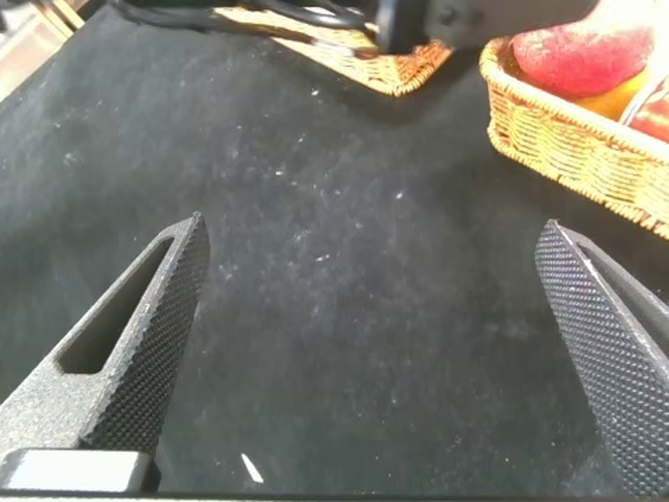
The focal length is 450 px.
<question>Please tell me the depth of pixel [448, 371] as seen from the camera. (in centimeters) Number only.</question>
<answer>26.5</answer>
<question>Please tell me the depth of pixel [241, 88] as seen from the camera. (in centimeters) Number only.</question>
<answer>47.3</answer>
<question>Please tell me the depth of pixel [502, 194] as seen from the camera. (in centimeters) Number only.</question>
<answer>30.5</answer>
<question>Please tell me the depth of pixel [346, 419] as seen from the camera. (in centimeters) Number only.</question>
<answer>27.5</answer>
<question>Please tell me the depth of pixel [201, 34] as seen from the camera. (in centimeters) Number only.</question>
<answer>55.8</answer>
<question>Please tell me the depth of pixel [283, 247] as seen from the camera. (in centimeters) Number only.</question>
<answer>35.4</answer>
